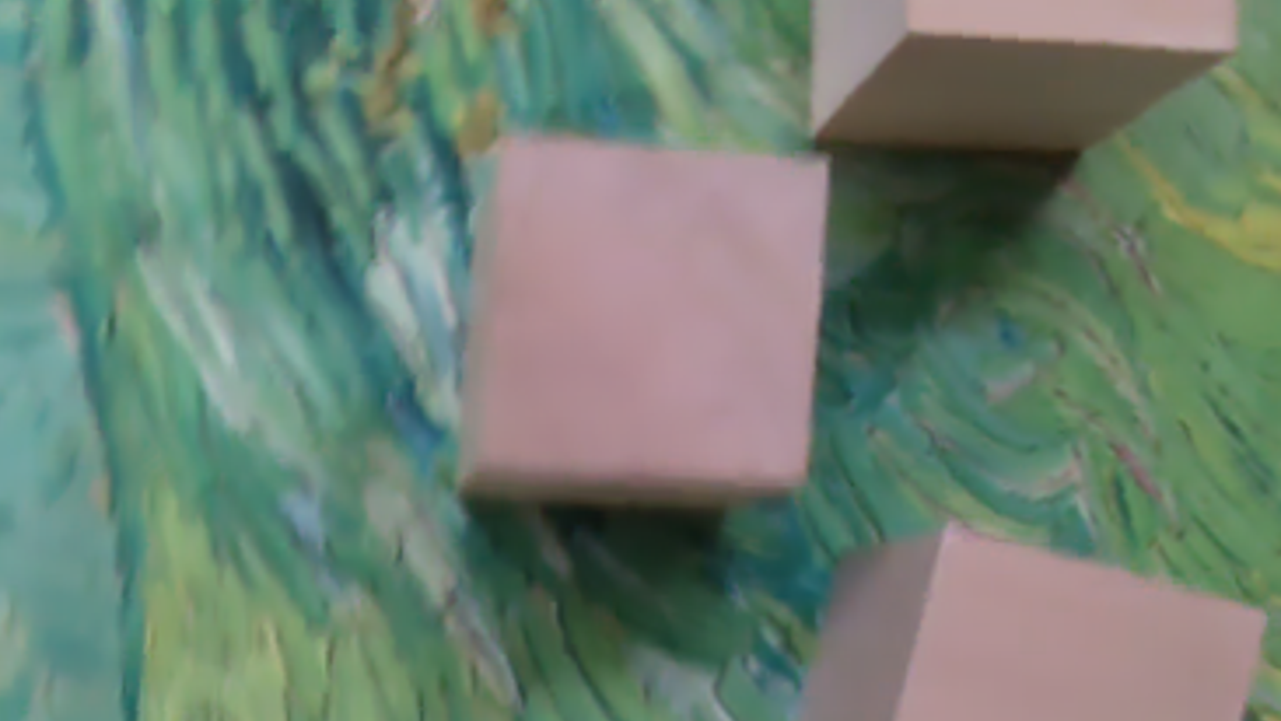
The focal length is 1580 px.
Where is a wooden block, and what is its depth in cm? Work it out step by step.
Position in the image: (960, 64)
Edge pixels: (813, 66), (1209, 66)
Size in pixels = 1209 - 813 = 396 px
Real size ≈ 7.4 cm
Distance from the camera = focal length * real size / size in pixels = 1580 * 7.4 / 396 = 29.5 cm
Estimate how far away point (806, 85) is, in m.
0.34
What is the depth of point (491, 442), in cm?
26.9
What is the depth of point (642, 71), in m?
0.33
